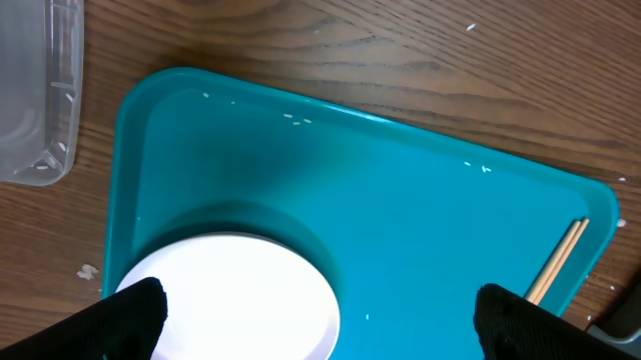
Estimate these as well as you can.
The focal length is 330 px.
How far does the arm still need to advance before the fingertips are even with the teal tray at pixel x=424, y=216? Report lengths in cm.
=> ~16.4 centimeters.
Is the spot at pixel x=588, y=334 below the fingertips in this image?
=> Yes.
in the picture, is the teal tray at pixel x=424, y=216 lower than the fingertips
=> No.
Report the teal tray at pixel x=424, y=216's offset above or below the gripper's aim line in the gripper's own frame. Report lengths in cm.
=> Down 7.6 centimeters.
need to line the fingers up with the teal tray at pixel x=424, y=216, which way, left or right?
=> Right.
